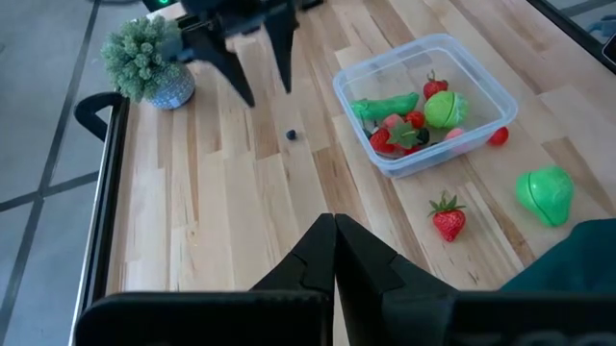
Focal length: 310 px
**Question:** Switching this landscape shot to portrait by rotating it 90 degrees to the left, is the small dark berry at (292, 135) above or below the strawberry at (448, 219)?
**Answer:** Below

**Question:** If paper is unrolled rightward across the image from beyond both, which of the small dark berry at (292, 135) or the strawberry at (448, 219) vanishes under it second?
**Answer:** The strawberry

